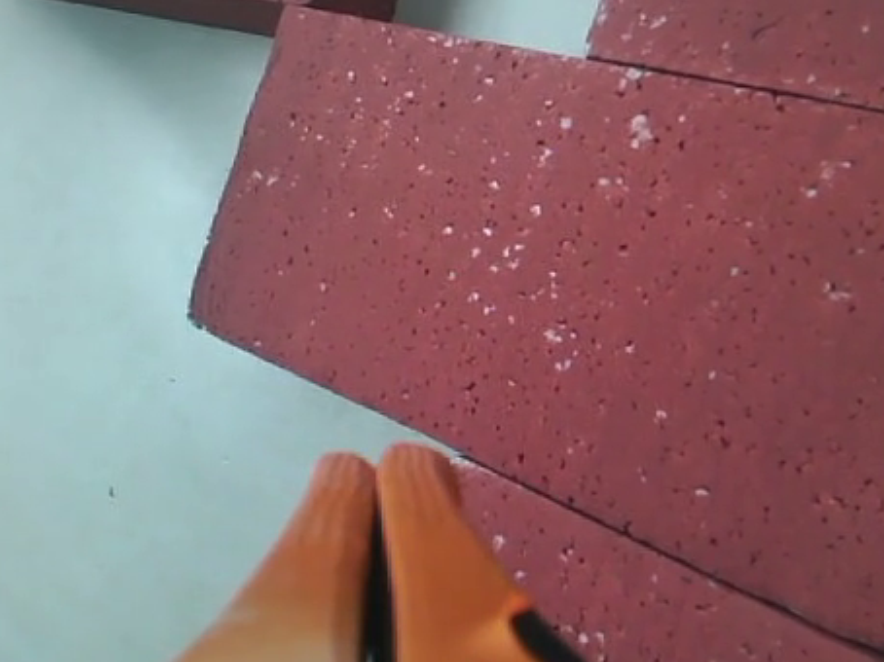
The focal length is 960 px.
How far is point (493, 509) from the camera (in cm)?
26.2
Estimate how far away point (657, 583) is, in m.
0.237
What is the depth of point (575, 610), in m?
0.247
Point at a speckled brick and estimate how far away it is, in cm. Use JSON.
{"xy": [709, 312], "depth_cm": 24.3}
